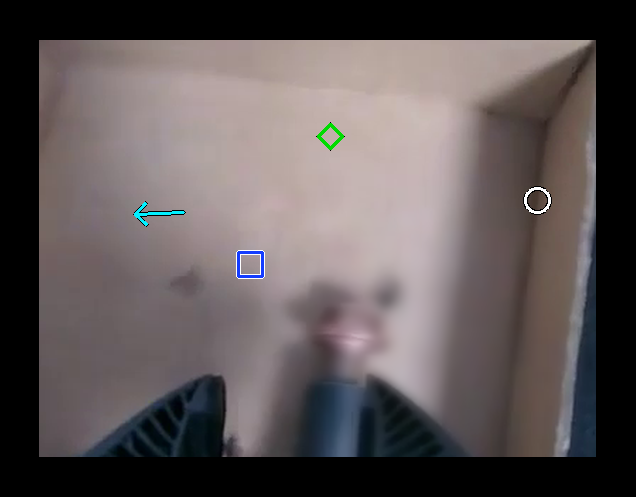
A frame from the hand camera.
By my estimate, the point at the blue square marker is 18.1 centimeters from the camera.
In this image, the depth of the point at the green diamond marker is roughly 18.8 centimeters.
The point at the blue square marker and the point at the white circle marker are 7.9 centimeters apart.
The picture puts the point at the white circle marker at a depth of 17.9 centimeters.
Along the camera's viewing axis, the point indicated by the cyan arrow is 18.6 centimeters out.
